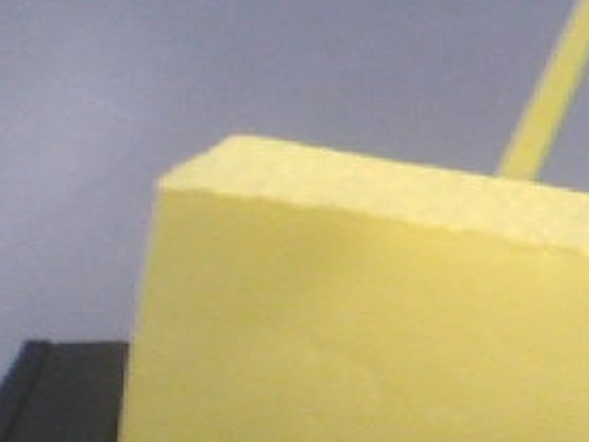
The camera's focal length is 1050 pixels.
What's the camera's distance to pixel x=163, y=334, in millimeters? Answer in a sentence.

The z-distance from the camera to pixel x=163, y=334 is 102 millimeters.

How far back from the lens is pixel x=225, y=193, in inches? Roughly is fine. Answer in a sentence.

Pixel x=225, y=193 appears at a camera distance of 4 inches.

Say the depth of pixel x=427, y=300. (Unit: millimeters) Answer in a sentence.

The depth of pixel x=427, y=300 is 99 millimeters.

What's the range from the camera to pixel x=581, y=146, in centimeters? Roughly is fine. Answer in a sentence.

The z-distance from the camera to pixel x=581, y=146 is 189 centimeters.

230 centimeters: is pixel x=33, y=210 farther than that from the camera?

Nope

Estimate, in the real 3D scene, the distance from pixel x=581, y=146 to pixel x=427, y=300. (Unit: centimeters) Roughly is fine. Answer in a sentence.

The estimated distance from pixel x=427, y=300 to pixel x=581, y=146 is 187 centimeters.

